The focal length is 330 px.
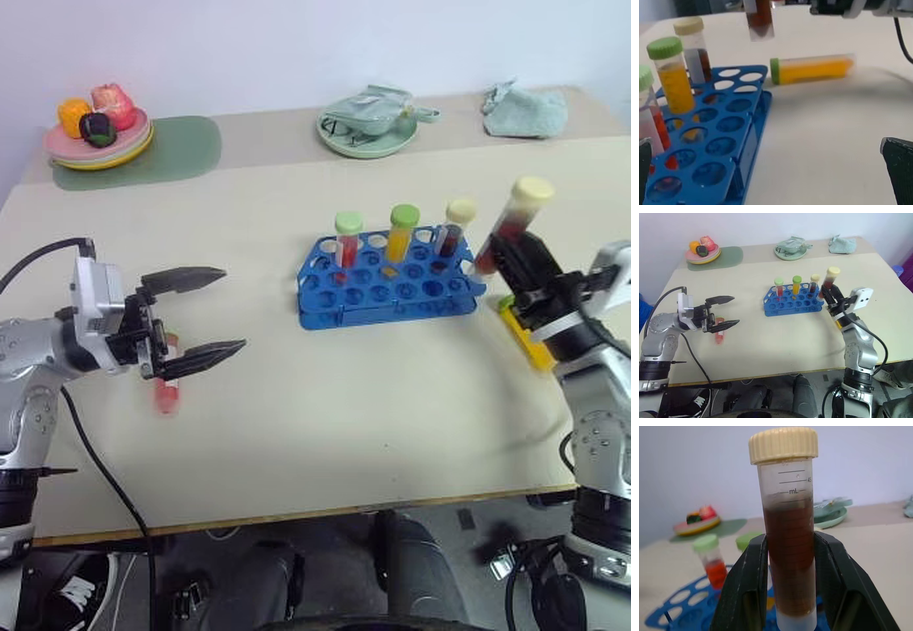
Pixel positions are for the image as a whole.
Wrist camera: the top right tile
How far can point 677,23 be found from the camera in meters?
0.372

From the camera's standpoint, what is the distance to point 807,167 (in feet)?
1.016

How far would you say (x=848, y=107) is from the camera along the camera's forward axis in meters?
0.397

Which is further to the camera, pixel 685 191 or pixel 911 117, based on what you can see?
pixel 911 117

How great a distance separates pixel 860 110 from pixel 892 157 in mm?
293

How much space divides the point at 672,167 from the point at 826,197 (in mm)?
131

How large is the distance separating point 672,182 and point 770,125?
15.7 cm

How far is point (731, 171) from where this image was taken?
0.248 m

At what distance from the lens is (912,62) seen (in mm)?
474

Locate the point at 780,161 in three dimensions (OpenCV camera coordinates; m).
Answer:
(0.003, 0.058, 0.322)

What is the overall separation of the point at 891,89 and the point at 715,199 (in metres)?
0.284

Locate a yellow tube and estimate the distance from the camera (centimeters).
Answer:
[813, 69], 46.3 centimeters

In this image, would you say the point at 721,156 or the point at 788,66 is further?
the point at 788,66

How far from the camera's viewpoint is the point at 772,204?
10.74 inches

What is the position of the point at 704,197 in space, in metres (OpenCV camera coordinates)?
(-0.050, 0.068, 0.225)

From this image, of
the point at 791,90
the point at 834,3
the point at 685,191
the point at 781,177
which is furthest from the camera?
the point at 791,90

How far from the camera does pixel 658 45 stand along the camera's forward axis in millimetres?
305

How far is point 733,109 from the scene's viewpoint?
0.348 meters
